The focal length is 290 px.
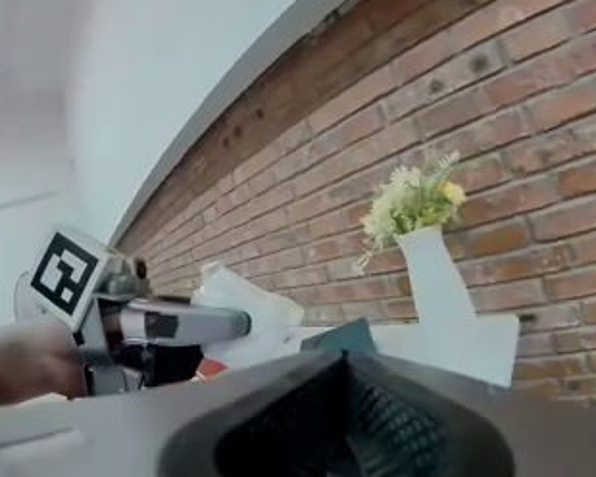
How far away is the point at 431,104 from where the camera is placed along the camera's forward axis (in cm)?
44.9

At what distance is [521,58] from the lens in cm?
31.8

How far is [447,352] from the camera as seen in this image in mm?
418

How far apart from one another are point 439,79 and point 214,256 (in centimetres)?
103.1

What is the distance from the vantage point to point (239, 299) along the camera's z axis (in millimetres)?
267

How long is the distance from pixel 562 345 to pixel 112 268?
69.5 cm

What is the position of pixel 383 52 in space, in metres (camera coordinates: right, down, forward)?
(0.156, -0.357, 0.473)

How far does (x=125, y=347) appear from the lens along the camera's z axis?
0.822ft

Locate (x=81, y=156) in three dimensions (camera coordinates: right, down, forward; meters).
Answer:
(-1.872, -0.650, 2.199)

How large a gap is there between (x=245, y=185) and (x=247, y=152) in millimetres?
105

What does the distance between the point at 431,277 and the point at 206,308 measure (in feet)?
1.070

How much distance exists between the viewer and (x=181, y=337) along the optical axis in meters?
0.235

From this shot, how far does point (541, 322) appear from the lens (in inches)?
16.56

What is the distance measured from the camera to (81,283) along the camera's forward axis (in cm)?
20.9

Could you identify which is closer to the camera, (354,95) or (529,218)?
(529,218)

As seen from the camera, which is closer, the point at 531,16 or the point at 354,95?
the point at 531,16

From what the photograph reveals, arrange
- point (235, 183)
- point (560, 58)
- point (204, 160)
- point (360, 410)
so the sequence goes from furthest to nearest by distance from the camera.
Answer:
point (204, 160), point (235, 183), point (560, 58), point (360, 410)

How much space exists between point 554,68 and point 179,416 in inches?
21.91

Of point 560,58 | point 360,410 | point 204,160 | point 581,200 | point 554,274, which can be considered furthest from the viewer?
point 204,160

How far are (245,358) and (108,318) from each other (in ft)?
0.406

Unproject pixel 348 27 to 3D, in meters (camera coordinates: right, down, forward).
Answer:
(0.093, -0.432, 0.500)

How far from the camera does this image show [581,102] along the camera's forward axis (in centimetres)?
27.9

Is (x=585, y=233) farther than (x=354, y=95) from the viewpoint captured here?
No
